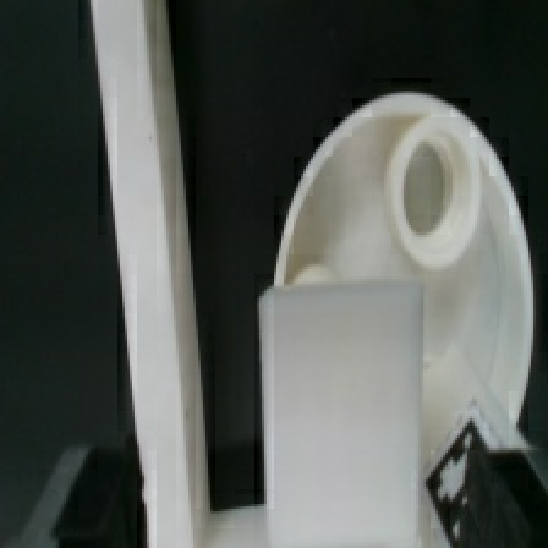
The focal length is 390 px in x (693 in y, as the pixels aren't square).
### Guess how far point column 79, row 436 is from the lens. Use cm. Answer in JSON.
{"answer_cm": 19.6}

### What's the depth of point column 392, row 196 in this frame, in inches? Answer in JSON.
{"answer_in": 6.1}

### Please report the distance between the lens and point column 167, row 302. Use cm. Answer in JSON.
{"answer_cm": 15.6}

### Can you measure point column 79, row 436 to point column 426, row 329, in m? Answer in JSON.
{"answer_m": 0.172}

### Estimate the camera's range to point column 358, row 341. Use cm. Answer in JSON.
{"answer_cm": 8.5}

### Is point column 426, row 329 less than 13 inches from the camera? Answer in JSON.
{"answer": true}

